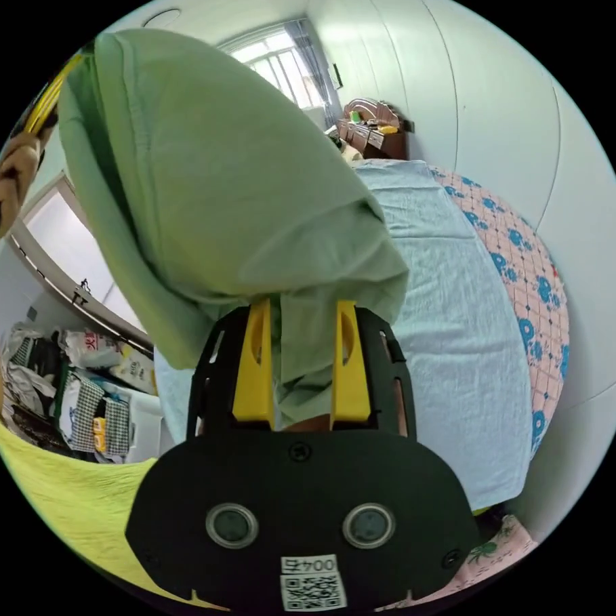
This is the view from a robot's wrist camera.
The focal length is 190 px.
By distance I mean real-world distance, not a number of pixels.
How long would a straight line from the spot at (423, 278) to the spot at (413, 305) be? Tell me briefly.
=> I get 0.097 m.
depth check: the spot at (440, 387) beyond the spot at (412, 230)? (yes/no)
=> No.
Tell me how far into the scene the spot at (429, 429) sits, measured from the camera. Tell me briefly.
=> Looks like 0.284 m.
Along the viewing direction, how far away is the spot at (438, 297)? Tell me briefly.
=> 0.421 m from the camera.
